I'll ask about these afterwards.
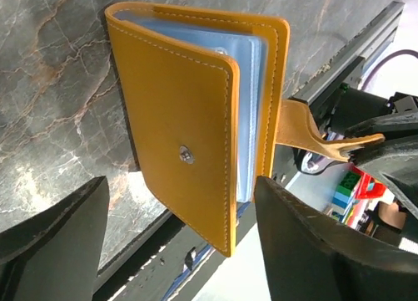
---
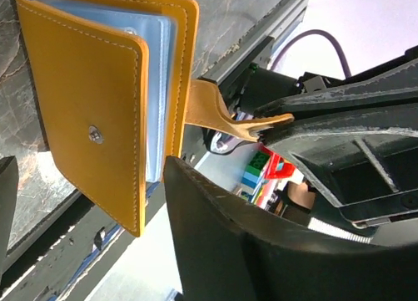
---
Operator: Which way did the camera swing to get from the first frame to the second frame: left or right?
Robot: right
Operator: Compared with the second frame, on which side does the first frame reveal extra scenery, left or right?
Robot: left
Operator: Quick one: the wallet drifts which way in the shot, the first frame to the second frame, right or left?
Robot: left
